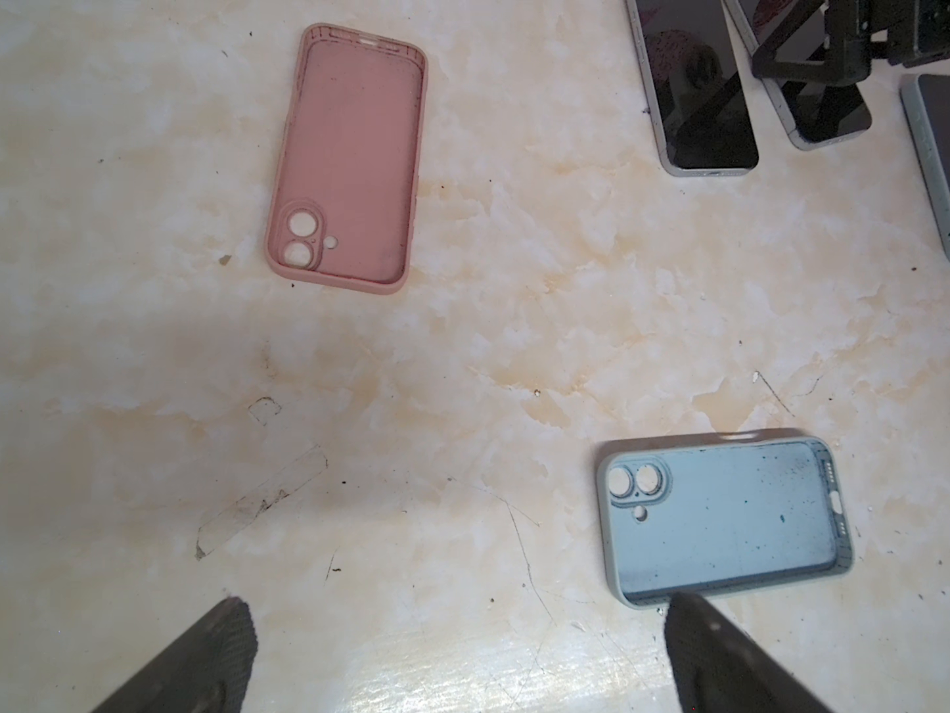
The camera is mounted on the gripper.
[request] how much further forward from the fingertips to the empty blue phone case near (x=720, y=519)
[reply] about 12.5 cm
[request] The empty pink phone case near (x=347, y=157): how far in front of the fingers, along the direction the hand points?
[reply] about 21.6 cm
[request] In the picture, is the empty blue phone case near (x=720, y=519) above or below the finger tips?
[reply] above
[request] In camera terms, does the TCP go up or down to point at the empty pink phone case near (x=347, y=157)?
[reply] up
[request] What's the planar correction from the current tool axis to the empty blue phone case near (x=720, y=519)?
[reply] right by 15.1 cm / down by 9.2 cm
